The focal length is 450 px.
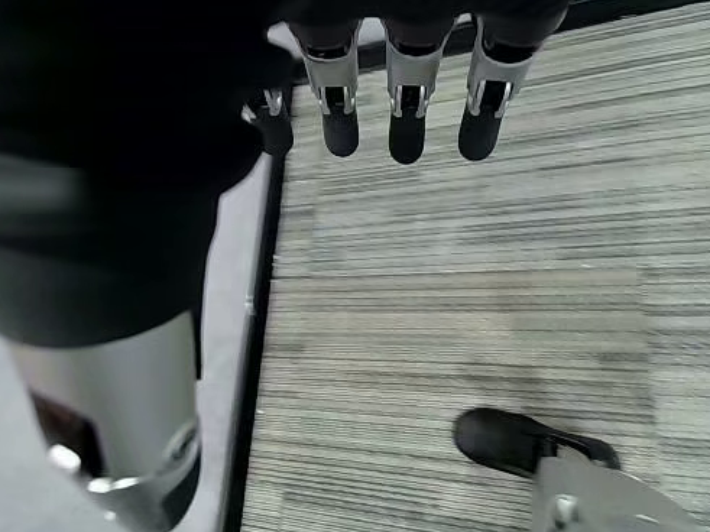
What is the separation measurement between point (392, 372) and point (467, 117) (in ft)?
1.74

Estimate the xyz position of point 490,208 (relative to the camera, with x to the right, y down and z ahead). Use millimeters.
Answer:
(200, -84, 660)

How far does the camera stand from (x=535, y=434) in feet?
1.85

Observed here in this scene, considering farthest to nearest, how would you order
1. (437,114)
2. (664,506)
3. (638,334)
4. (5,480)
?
(437,114) → (638,334) → (5,480) → (664,506)

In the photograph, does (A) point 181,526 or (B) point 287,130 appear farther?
(A) point 181,526

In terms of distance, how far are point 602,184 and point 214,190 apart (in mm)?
656

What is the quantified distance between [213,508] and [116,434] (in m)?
0.67

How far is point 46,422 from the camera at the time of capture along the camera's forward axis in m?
0.08

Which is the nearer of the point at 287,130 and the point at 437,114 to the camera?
the point at 287,130

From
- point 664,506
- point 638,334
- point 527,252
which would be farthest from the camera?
point 527,252

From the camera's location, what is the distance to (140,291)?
0.07 meters

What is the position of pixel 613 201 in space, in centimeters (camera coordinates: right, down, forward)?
(34.7, -8.6, 60.0)

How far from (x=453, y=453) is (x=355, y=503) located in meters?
0.16

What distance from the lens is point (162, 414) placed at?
85 mm

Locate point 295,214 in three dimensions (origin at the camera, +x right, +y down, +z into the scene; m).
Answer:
(-0.102, -0.089, 0.792)

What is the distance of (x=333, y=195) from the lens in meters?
0.77

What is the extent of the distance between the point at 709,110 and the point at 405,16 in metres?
0.69

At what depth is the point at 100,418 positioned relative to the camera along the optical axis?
0.248ft

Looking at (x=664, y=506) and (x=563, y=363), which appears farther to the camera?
(x=563, y=363)

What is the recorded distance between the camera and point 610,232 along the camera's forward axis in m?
0.59

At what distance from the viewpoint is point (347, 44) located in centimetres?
14.1

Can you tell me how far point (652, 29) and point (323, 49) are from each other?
28.01 inches

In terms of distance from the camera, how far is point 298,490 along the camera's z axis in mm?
668
